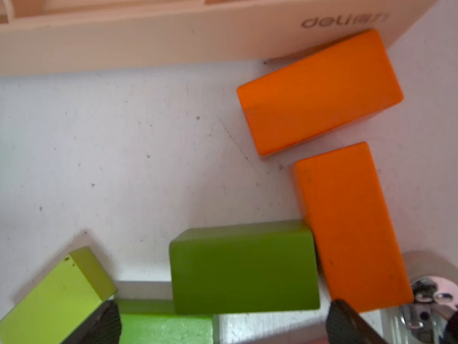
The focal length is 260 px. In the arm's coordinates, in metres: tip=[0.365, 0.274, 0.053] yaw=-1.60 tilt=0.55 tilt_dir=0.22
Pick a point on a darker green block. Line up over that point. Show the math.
Darker green block: at (243, 266)
Where the gripper would land: (234, 298)
Error right in the image ≈ 0.004 m
Error up in the image ≈ 0.012 m
Image right, in the arm's axes = (cos(yaw), sin(yaw)) = (cos(-1.60), sin(-1.60)) = (-0.029, -1.000)
Image up, in the arm's axes = (-sin(yaw), cos(yaw)) = (1.000, -0.029)
Move = error right * image right + error up * image up = 0.004 * (-0.029, -1.000) + 0.012 * (1.000, -0.029) = (0.012, -0.004) m
New position = tip + move = (0.365, 0.274) + (0.012, -0.004) = (0.377, 0.270) m
Distance to move = sqrt(0.012^2 + (-0.004)^2) = 0.013 m
Lined up to begin with (within 0.02 m)? 0.013 < 0.02, so yes
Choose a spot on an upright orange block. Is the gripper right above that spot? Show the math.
Upright orange block: at (351, 227)
Where the gripper would land: (234, 298)
Error right in the image ≈ 0.047 m
Error up in the image ≈ 0.028 m
Image right, in the arm's axes = (cos(yaw), sin(yaw)) = (cos(-1.60), sin(-1.60)) = (-0.029, -1.000)
Image up, in the arm's axes = (-sin(yaw), cos(yaw)) = (1.000, -0.029)
Move = error right * image right + error up * image up = 0.047 * (-0.029, -1.000) + 0.028 * (1.000, -0.029) = (0.027, -0.048) m
New position = tip + move = (0.365, 0.274) + (0.027, -0.048) = (0.392, 0.226) m
Distance to move = sqrt(0.027^2 + (-0.048)^2) = 0.055 m
Lined up (within 0.02 m)? 0.055 >= 0.02, so no
